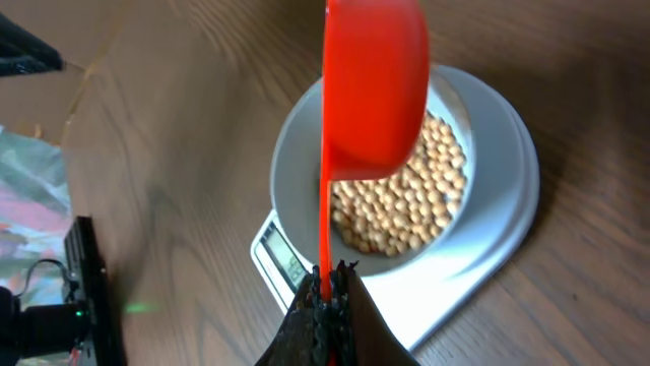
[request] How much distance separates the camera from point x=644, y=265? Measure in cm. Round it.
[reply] 16
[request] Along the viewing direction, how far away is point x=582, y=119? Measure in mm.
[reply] 191
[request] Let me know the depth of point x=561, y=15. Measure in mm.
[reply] 210
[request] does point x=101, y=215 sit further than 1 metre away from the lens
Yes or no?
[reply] no
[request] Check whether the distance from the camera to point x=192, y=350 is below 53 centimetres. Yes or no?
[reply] yes
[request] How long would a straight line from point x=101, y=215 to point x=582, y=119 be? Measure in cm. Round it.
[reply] 66
